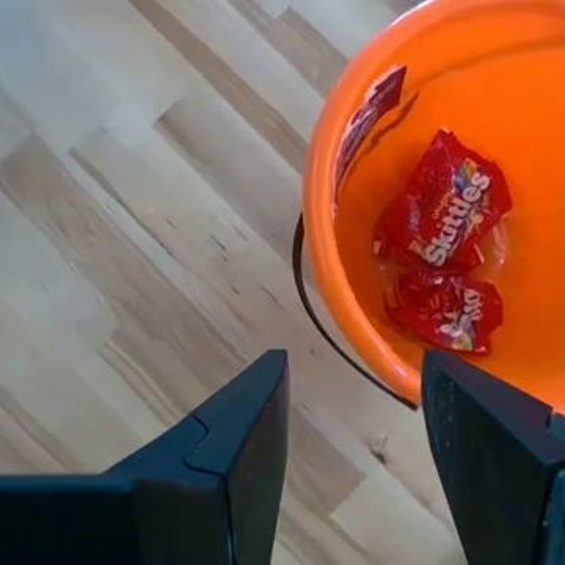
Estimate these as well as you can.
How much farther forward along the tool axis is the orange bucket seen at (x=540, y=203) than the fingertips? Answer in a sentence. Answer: Measured along the approach axis, the fingertips are short of the orange bucket seen at (x=540, y=203) by 7.4 in.
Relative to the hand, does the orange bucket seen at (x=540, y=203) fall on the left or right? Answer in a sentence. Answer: In the photo, the orange bucket seen at (x=540, y=203) is found to the right of the gripper.
